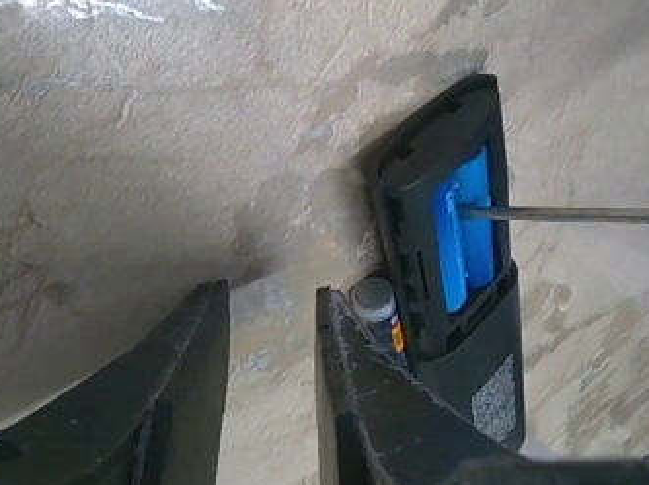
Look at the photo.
Query: I want to know the distance between the gripper fingertips and the thin shaft at (538, 215). [centimetres] Roughly is fine.
Result: 7 cm.
